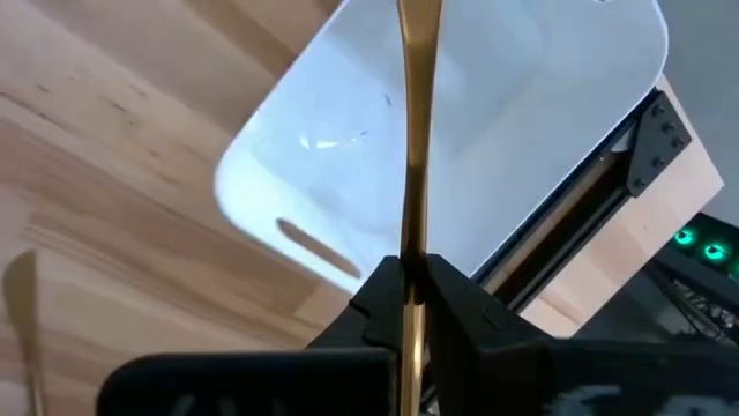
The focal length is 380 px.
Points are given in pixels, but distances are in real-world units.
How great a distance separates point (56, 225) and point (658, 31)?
339 mm

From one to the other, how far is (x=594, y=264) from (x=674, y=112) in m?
0.146

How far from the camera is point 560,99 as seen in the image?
0.218 metres

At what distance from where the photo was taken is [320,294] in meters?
0.287

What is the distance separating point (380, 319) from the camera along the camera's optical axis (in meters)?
0.067

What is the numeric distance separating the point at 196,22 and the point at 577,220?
305 mm

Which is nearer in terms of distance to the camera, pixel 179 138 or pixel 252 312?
pixel 179 138

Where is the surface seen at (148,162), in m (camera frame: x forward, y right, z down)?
(0.215, -0.132, -0.027)

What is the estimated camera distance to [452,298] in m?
0.076

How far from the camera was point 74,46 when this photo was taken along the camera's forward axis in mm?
184

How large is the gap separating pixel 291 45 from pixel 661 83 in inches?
10.59

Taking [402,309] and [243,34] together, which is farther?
[243,34]

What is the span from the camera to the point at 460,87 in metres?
0.243

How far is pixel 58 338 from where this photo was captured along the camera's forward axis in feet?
0.792

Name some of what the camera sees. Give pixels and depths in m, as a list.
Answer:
- slim gold-bronze utensil (413, 139): 0.096 m
- white plastic bin (576, 104): 0.210 m

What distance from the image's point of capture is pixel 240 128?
221mm

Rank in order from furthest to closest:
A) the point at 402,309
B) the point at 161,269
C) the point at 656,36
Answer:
the point at 161,269
the point at 656,36
the point at 402,309

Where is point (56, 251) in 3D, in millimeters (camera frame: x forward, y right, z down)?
(220, -190, 26)
